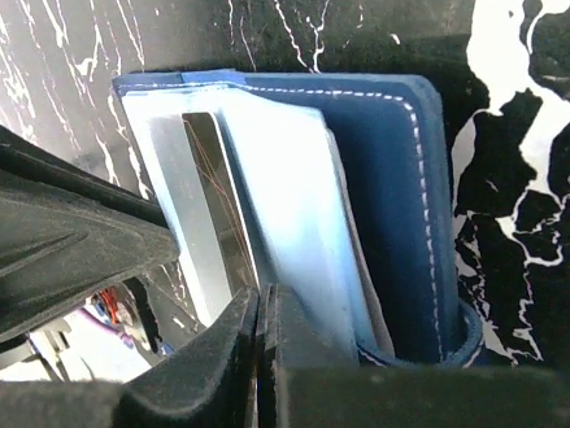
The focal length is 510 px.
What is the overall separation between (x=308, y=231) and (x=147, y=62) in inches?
3.96

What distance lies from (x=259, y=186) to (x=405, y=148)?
5.1 centimetres

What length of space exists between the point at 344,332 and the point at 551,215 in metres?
0.050

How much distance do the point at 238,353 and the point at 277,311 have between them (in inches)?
0.83

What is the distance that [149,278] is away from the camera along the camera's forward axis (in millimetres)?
308

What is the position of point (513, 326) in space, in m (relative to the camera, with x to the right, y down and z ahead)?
(0.050, 0.025, 0.111)

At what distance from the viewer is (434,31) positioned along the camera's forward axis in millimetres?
94

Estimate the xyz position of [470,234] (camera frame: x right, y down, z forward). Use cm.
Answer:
(4.0, 0.4, 10.8)

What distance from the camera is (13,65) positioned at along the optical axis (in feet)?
1.028

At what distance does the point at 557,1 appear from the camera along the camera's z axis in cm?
7.7

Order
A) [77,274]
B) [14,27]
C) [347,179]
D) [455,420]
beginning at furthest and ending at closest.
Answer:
[14,27], [77,274], [347,179], [455,420]

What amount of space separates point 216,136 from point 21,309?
4.20 inches

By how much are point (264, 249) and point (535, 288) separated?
0.071 meters

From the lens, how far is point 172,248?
196 mm

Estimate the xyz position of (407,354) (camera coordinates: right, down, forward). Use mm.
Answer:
(28, 32, 114)

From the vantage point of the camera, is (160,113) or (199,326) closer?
(160,113)

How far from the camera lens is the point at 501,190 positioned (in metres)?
0.098

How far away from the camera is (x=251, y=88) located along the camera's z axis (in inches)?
4.73

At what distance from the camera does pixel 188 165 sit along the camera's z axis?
159 millimetres

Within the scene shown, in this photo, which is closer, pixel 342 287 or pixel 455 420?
pixel 455 420

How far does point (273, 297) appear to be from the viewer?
0.130 metres

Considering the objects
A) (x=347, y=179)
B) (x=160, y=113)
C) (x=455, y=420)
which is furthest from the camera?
(x=160, y=113)

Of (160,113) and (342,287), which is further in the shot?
(160,113)
